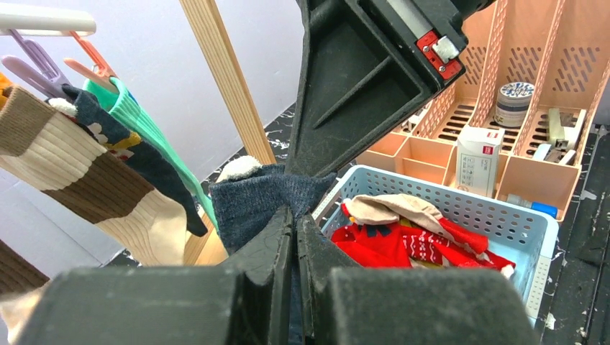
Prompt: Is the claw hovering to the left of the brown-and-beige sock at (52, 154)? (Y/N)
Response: N

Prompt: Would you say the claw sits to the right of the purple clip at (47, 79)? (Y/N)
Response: Y

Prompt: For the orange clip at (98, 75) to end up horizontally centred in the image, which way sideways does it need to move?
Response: Right

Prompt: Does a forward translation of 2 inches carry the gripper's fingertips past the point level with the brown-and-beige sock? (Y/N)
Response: N

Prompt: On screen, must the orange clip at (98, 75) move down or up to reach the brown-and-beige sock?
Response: Down

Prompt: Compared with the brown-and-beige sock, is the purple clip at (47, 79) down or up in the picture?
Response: Up

